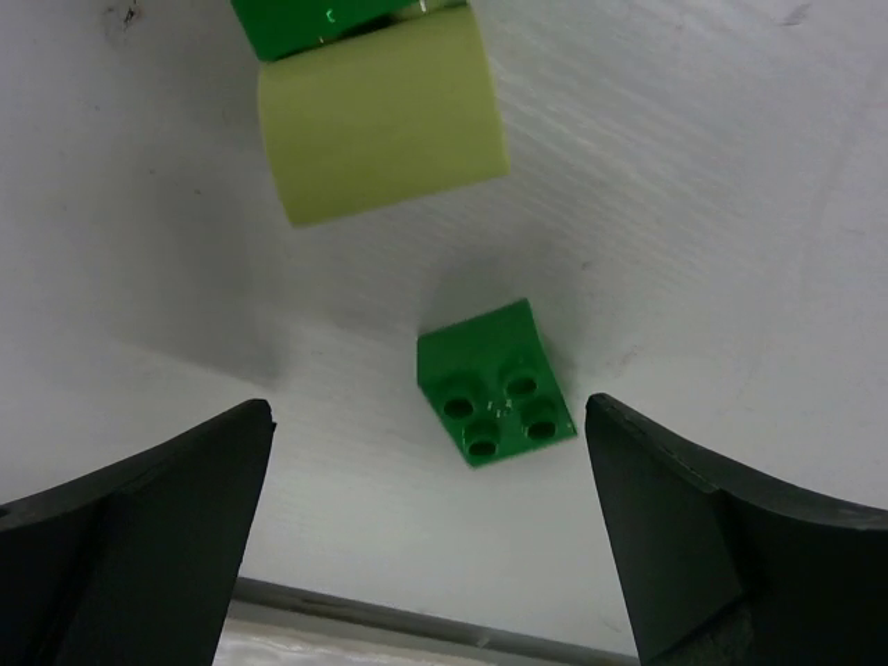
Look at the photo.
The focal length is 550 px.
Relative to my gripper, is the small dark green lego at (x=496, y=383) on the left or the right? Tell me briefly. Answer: Right, no doubt.
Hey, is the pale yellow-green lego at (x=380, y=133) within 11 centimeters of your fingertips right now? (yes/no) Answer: Yes
